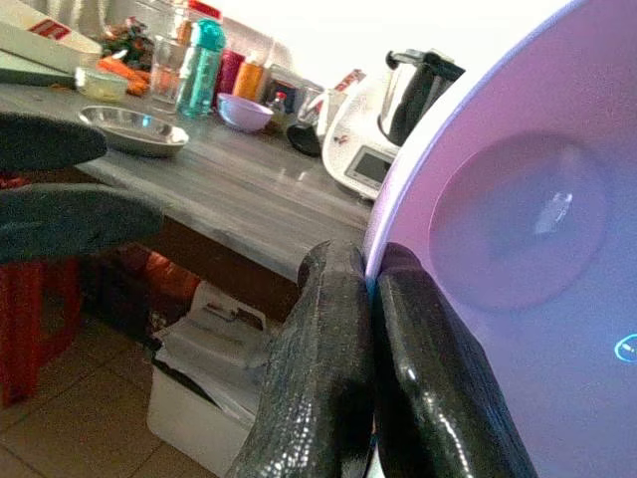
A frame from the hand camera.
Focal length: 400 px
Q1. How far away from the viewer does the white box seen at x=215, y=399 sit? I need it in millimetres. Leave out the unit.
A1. 846

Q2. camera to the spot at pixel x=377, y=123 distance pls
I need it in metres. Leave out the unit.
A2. 0.835

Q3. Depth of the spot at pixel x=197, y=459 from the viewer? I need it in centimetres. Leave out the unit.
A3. 94.0

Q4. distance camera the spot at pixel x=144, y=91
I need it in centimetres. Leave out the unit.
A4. 91.1

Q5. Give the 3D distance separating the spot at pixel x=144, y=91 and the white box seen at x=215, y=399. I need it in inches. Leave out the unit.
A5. 27.6

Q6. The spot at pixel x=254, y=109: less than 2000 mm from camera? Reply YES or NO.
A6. YES

